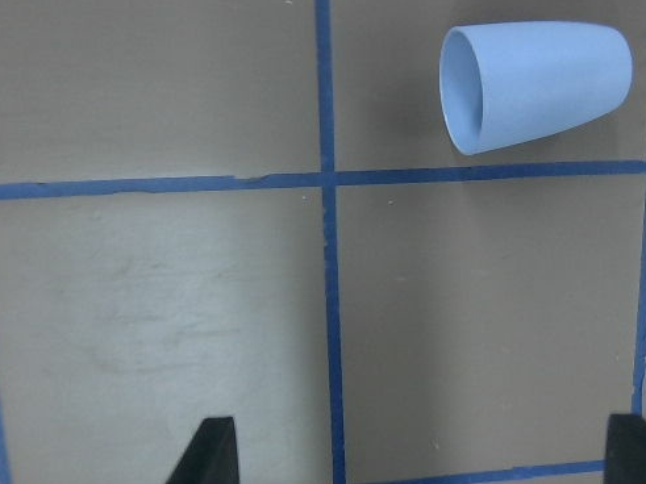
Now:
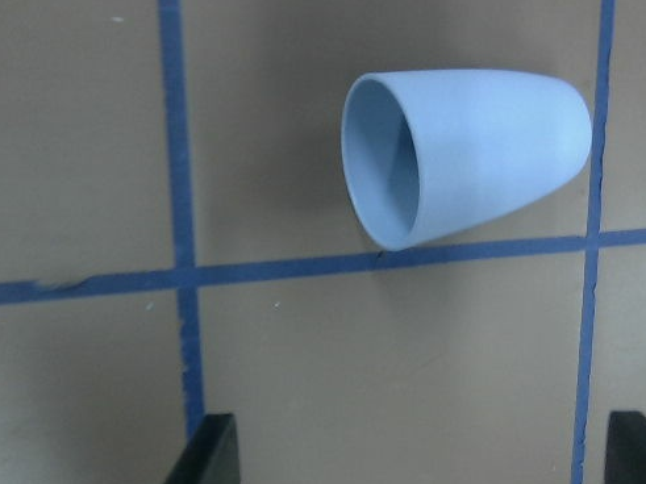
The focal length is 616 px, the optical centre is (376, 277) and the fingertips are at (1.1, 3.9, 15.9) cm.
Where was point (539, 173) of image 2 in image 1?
[580, 102]
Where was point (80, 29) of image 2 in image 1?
[264, 9]
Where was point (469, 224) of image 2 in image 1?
[524, 140]
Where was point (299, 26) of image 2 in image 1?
out of view
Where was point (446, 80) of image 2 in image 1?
[511, 29]
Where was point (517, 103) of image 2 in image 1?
[567, 44]
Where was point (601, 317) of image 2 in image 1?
out of view
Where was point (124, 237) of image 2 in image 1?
[288, 148]
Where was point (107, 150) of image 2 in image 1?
[279, 89]
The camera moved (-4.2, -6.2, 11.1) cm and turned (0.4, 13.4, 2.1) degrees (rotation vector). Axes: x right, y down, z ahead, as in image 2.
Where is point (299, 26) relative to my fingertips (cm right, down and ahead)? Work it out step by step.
Match in image 1: out of view, so can't triangulate
Estimated depth: about 29.1 cm
Right of the camera = (x - centre x) * depth / focal length = (299 - 376) * 29.1 / 616 = -3.6 cm
Down from the camera = (y - centre y) * depth / focal length = (26 - 277) * 29.1 / 616 = -11.9 cm
Offset = (right, down, depth) - fingertips = (-3.6, -11.9, 29.1) - (1.1, 3.9, 15.9) = (-4.7, -15.8, 13.2) cm
Between the fingers? no
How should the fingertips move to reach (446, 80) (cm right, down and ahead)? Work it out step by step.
Match in image 1: (511, 29)
Lens distortion: small
Corrected for the turn = (511, 29) rotated by (-0.4, -13.4, -2.1) degrees = (356, 37)
Disparity in x = 356 - 446 = -90 px
Pixels from centre = 356 - 376 = -20 px
Depth = (focal length * move right - pixels from centre * move ahead) / disparity = (616 * (-4.2) - (-20) * 11.1) / (-90) = (-2587.2 - (-222)) / (-90) = -2365.2 / (-90) = 26.3 cm
Right of the camera = (x - centre x) * depth / focal length = (446 - 376) * 26.3 / 616 = 3.0 cm
Down from the camera = (y - centre y) * depth / focal length = (80 - 277) * 26.3 / 616 = -8.4 cm
Offset = (right, down, depth) - fingertips = (3.0, -8.4, 26.3) - (1.1, 3.9, 15.9) = (1.9, -12.3, 10.4) cm
Between the fingers? no
